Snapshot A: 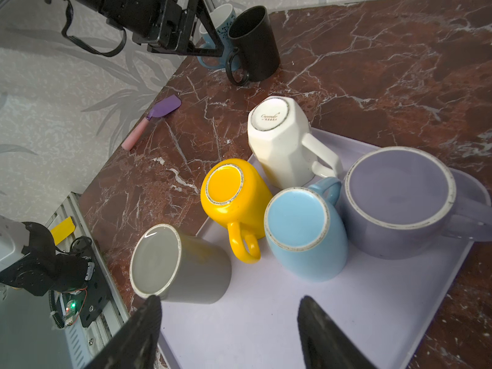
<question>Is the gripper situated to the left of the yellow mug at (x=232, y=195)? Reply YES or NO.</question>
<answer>YES.</answer>
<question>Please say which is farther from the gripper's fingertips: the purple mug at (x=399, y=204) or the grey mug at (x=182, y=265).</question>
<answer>The purple mug.</answer>
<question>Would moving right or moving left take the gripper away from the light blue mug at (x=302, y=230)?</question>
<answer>Left.</answer>
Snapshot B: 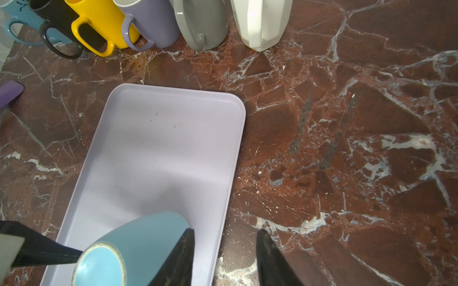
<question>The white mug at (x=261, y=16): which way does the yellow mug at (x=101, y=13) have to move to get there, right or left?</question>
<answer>Right.</answer>
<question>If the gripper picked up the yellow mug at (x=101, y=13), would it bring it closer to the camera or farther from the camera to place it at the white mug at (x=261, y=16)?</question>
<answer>Closer.</answer>
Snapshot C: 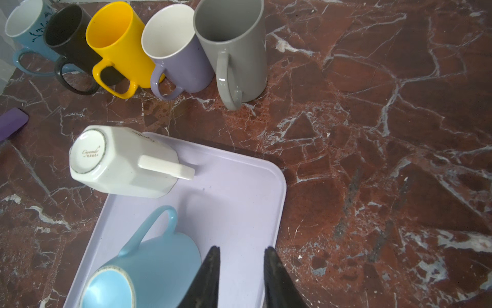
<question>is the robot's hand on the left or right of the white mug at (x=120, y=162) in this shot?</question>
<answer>Right.</answer>
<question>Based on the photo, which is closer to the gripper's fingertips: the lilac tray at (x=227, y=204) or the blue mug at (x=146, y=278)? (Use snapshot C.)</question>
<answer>The blue mug.</answer>
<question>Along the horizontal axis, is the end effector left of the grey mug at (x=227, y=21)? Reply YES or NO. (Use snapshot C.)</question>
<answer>NO.</answer>
